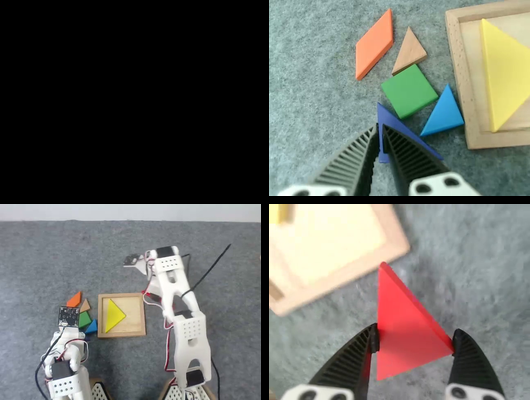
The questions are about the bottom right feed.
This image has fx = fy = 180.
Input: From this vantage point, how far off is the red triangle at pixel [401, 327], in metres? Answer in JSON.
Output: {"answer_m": 0.113}
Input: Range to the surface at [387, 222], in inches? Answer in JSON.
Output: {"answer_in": 4.6}
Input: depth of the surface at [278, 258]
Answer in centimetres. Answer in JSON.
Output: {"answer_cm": 14.1}
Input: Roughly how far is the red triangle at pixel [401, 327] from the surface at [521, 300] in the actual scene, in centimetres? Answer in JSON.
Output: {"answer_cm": 9.9}
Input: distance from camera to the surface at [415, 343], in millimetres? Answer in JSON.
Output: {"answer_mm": 117}
